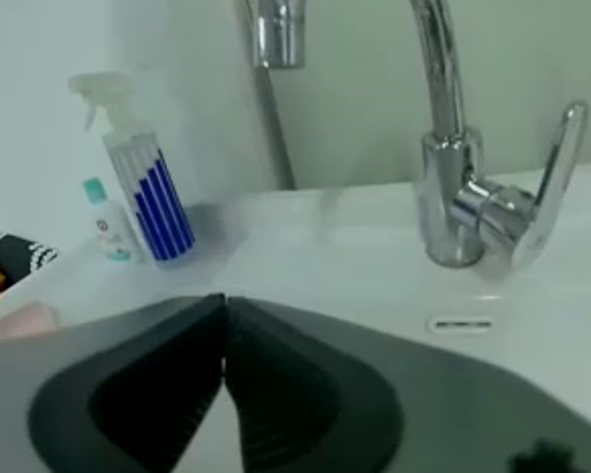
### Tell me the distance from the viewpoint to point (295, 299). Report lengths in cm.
28.8 centimetres

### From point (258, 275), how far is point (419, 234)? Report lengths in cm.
16.1 centimetres

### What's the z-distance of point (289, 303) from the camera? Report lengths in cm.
28.6 centimetres

